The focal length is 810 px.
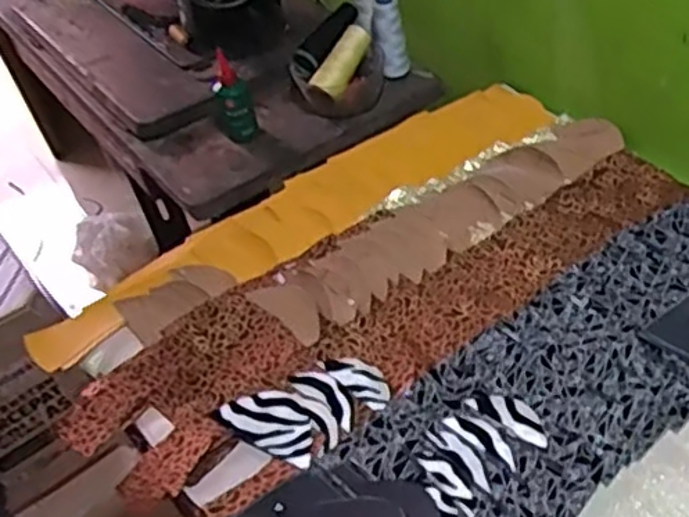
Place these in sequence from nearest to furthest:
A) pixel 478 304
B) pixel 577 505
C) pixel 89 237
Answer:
pixel 577 505
pixel 478 304
pixel 89 237

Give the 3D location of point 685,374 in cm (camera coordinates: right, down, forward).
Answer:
(30.4, 10.4, 68.0)

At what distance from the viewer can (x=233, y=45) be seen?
1.174m

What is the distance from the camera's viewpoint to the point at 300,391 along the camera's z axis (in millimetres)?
757

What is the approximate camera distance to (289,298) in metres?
0.845

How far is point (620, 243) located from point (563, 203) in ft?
0.307

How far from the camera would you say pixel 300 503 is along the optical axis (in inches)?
26.08

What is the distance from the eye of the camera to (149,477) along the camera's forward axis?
2.390 feet

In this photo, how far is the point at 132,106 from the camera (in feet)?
4.313

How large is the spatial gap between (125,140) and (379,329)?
0.570 meters

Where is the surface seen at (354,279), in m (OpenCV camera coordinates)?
(0.014, 0.022, 0.849)

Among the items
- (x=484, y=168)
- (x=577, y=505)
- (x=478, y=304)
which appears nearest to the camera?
(x=577, y=505)

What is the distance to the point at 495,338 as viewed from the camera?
0.748 m

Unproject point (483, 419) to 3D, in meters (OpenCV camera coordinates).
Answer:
(0.122, 0.140, 0.688)

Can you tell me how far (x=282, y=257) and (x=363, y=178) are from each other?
158 millimetres

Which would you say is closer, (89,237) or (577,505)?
(577,505)

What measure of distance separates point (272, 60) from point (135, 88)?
24.0 cm

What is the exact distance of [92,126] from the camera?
4.311ft

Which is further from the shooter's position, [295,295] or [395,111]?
[395,111]

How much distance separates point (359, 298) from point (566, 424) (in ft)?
0.840

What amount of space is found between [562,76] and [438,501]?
0.590 m

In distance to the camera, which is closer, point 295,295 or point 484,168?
point 295,295

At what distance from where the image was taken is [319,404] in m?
0.741
